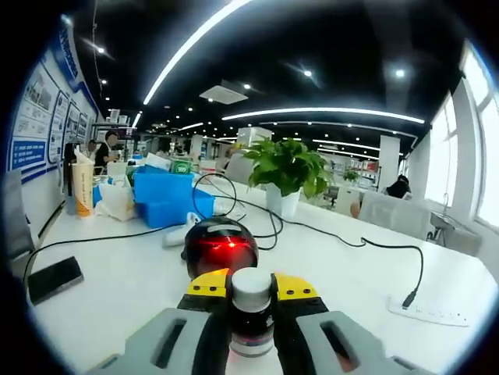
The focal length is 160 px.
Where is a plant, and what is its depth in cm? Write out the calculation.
Pixel: (284, 163)
Edge pixels: (285, 196), (288, 139)
Apparent size = √((288 - 285)² + (196 - 139)²) = 57 px
Real size ≈ 21.0 cm
Distance from the camera = focal length · real size / apparent size = 160 · 21.0 / 57 = 58.9 cm
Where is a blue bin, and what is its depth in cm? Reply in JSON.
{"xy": [154, 185], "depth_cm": 35.4}
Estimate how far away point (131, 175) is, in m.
0.45
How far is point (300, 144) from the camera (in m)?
0.56
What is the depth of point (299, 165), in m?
0.55
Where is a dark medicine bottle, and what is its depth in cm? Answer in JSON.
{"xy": [252, 322], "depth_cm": 9.4}
